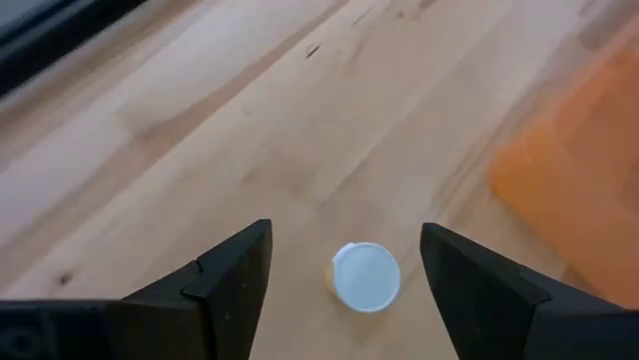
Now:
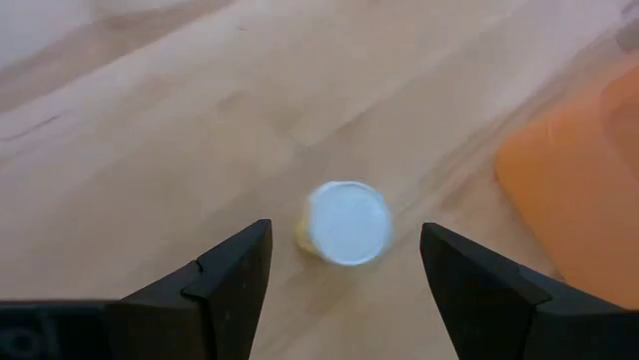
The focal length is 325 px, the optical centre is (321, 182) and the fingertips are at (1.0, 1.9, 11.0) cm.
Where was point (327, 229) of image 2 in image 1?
[349, 285]
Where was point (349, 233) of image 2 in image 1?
[367, 285]
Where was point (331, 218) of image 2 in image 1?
[351, 275]
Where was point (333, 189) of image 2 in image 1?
[350, 251]
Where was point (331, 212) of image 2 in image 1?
[351, 270]
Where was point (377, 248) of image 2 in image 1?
[392, 294]
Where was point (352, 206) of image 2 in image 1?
[365, 262]
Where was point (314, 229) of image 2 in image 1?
[338, 287]
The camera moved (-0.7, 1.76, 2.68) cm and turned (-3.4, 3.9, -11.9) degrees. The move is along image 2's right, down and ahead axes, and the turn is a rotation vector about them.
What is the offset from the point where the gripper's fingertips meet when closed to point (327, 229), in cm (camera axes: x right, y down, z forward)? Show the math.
Same point in image 1: (349, 285)
Lens distortion: small
Corrected for the turn = (349, 285) rotated by (3.4, -3.9, 11.9) degrees = (307, 265)
Parallax in y = 265 - 229 = 36 px
Pixels from centre = 265 - 182 = 83 px
Depth = (focal length · move down - pixels from centre · move ahead) / parallax = (325 · 1.76 - 83 · 2.68) / 36 = (572 - 222.44) / 36 = 349.56 / 36 = 9.7 cm
Right of the camera = (x - centre x) · depth / focal length = (327 - 321) · 9.7 / 325 = 0.2 cm
Down from the camera = (y - centre y) · depth / focal length = (229 - 182) · 9.7 / 325 = 1.4 cm
From the fingertips = (right, down, depth) - fingertips = (0.2, 1.4, 9.7) - (1.0, 1.9, 11.0) = (-0.8, -0.5, -1.3) cm
Between the fingers? yes
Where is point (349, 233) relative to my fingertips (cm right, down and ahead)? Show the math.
Same point in image 1: (367, 285)
Lens distortion: small
Corrected for the turn = (367, 285) rotated by (3.4, -3.9, 11.9) degrees = (324, 269)
Parallax in y = 269 - 233 = 36 px
Pixels from centre = 269 - 182 = 87 px
Depth = (focal length · move down - pixels from centre · move ahead) / parallax = (325 · 1.76 - 87 · 2.68) / 36 = (572 - 233.16) / 36 = 338.84 / 36 = 9.4 cm
Right of the camera = (x - centre x) · depth / focal length = (349 - 321) · 9.4 / 325 = 0.8 cm
Down from the camera = (y - centre y) · depth / focal length = (233 - 182) · 9.4 / 325 = 1.5 cm
From the fingertips = (right, down, depth) - fingertips = (0.8, 1.5, 9.4) - (1.0, 1.9, 11.0) = (-0.2, -0.4, -1.6) cm
Between the fingers? yes
